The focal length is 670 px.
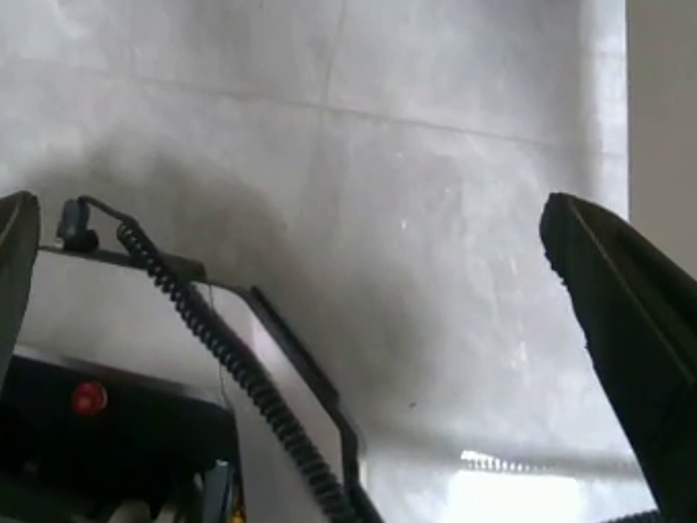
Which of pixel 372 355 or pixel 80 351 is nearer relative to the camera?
pixel 80 351

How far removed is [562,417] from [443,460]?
0.135 m

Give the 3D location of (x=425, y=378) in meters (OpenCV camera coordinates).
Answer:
(0.083, 0.130, 0.777)

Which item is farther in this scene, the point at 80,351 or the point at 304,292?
the point at 304,292

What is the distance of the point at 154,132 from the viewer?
2.576ft

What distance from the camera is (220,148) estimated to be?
78.1cm

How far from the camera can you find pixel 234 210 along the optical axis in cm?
78.0

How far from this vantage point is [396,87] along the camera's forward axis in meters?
0.767

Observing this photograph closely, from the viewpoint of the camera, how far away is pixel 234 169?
78.0 centimetres

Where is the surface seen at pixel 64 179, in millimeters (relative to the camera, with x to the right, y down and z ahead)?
(-353, -102, 791)

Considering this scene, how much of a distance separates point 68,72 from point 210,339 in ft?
1.536

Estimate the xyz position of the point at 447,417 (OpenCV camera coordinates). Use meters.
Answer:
(0.107, 0.172, 0.779)

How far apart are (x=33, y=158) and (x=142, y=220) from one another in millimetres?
167

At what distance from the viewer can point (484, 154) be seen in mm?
763

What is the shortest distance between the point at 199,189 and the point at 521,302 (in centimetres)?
38.4

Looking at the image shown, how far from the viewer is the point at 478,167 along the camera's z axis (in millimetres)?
765

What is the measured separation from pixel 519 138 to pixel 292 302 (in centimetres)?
31.0

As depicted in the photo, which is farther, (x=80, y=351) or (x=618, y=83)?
(x=618, y=83)

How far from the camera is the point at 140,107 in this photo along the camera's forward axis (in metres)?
0.786

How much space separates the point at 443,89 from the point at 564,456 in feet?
1.376

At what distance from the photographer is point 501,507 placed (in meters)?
0.782
